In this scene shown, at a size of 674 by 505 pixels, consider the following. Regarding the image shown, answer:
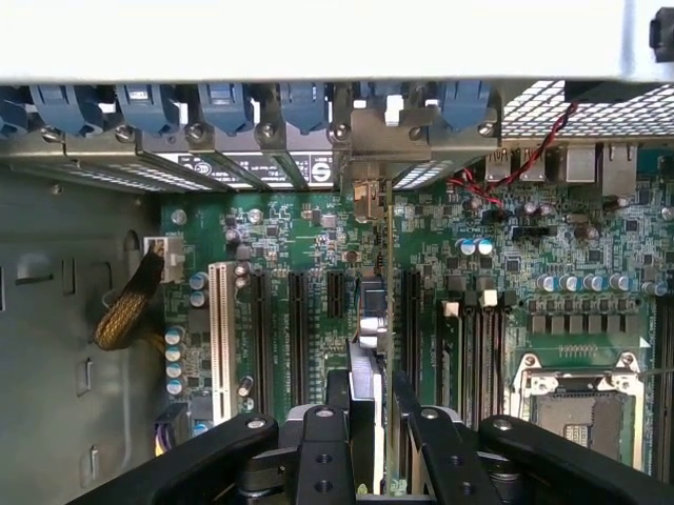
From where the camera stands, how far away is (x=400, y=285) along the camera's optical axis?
22.8 centimetres

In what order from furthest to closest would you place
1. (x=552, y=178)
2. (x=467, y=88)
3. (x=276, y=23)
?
(x=552, y=178) → (x=467, y=88) → (x=276, y=23)

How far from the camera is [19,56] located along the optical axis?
7.3 cm

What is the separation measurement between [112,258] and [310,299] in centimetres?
10.0

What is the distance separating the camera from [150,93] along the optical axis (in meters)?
0.10

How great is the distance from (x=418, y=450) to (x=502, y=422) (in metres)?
0.03

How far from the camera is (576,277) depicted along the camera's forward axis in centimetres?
22.0

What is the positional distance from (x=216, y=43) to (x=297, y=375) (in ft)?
0.61

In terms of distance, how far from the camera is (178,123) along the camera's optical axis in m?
0.11

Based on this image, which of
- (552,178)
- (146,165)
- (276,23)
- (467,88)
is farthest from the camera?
(552,178)

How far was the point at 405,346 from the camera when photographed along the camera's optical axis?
22.8cm

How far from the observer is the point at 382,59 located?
2.91 inches

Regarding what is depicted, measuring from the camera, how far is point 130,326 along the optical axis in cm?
16.2

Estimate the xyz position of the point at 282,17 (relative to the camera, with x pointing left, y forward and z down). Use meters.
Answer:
(0.010, 0.073, -0.043)

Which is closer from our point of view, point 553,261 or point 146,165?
point 146,165

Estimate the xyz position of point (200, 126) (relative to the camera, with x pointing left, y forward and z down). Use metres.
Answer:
(0.038, 0.115, -0.036)

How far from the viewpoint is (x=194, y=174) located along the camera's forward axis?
16.2 centimetres

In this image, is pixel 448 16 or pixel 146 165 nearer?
pixel 448 16

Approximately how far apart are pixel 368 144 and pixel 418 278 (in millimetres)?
117

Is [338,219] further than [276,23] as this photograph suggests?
Yes

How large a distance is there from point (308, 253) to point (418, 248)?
6.1cm

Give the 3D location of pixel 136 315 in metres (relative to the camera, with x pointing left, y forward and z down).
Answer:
(0.079, 0.162, 0.023)

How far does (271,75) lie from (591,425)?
0.26m
